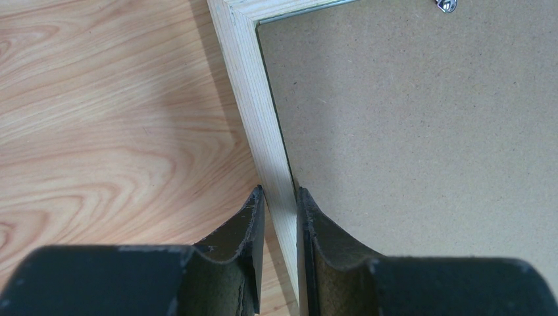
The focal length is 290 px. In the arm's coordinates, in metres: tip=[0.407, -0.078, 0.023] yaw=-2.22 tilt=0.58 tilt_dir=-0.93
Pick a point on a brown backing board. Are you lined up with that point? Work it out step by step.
Brown backing board: pixel (413, 88)
Going straight down, the gripper lands at: (280, 192)
Offset right in the picture ≈ 0.069 m
Offset up in the picture ≈ 0.053 m
Picture right, in the arm's axes = (cos(yaw), sin(yaw)) = (cos(-2.22), sin(-2.22)) = (-0.605, -0.797)
Picture up, in the arm's axes = (-sin(yaw), cos(yaw)) = (0.797, -0.605)
Move = offset right × picture right + offset up × picture up = 0.069 × (-0.605, -0.797) + 0.053 × (0.797, -0.605) = (0.000, -0.087) m
New position = tip + move = (0.407, -0.078) + (0.000, -0.087) = (0.407, -0.165) m
Distance to move = √(0.000² + (-0.087)²) = 0.087 m
Lined up (within 0.02 m)? 0.087 ≥ 0.02, so no
